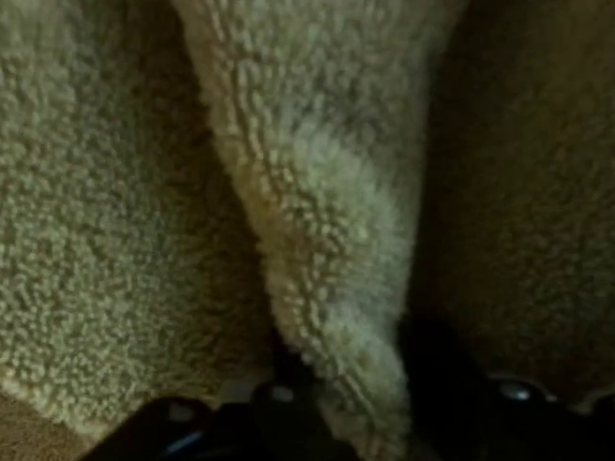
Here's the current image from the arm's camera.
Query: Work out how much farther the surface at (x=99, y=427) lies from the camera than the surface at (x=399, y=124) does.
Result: 1.2 inches.
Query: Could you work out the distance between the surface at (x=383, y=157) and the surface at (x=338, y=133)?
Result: 0.4 inches.
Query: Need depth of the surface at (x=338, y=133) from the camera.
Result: 4.9 inches.
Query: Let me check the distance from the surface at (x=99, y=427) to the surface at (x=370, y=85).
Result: 4.0 inches.
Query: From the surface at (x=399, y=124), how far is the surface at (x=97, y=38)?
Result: 2.4 inches.
